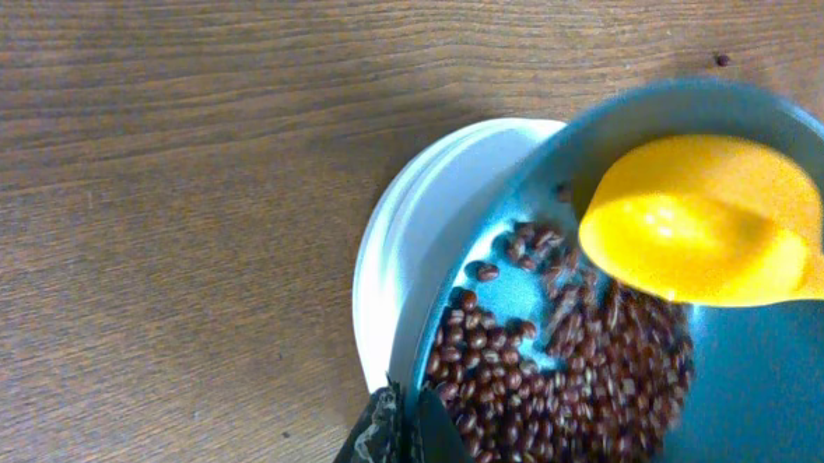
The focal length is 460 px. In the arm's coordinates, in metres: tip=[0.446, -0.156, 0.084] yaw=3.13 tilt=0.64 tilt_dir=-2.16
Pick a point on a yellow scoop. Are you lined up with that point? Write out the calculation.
Yellow scoop: pixel (701, 224)
Where the gripper would land if lowered vertically: (324, 351)
Gap right in the picture ≈ 0.090 m
Gap up in the picture ≈ 0.046 m
Picture right, in the arm's axes = (cos(yaw), sin(yaw)) = (cos(3.13), sin(3.13)) = (-1.000, 0.012)
Picture up, in the arm's axes = (-sin(yaw), cos(yaw)) = (-0.012, -1.000)
Move = gap right × picture right + gap up × picture up = 0.090 × (-1.000, 0.012) + 0.046 × (-0.012, -1.000) = (-0.091, -0.045) m
Goal = tip + move = (0.446, -0.156) + (-0.091, -0.045) = (0.355, -0.201) m
Length of the move = √((-0.091)² + (-0.045)²) = 0.102 m
Lined up (within 0.02 m)? 0.102 ≥ 0.02, so no
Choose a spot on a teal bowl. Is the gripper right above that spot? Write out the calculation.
Teal bowl: pixel (764, 446)
Where the gripper would land if lowered vertically: (324, 351)
Gap right in the picture ≈ 0.147 m
Gap up in the picture ≈ -0.030 m
Picture right, in the arm's axes = (cos(yaw), sin(yaw)) = (cos(3.13), sin(3.13)) = (-1.000, 0.012)
Picture up, in the arm's axes = (-sin(yaw), cos(yaw)) = (-0.012, -1.000)
Move = gap right × picture right + gap up × picture up = 0.147 × (-1.000, 0.012) + (-0.030) × (-0.012, -1.000) = (-0.147, 0.032) m
Goal = tip + move = (0.446, -0.156) + (-0.147, 0.032) = (0.299, -0.124) m
Length of the move = √((-0.147)² + 0.032²) = 0.150 m
Lined up (within 0.02 m)? 0.150 ≥ 0.02, so no
